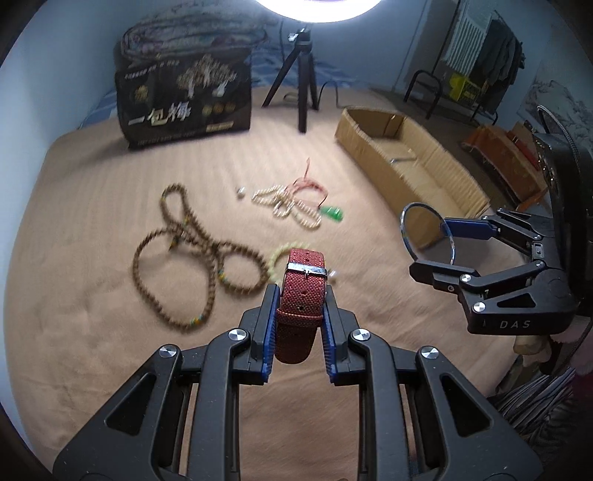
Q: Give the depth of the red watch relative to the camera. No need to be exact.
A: It's 4 inches away.
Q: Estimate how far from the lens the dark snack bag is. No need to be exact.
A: Close to 11 inches.
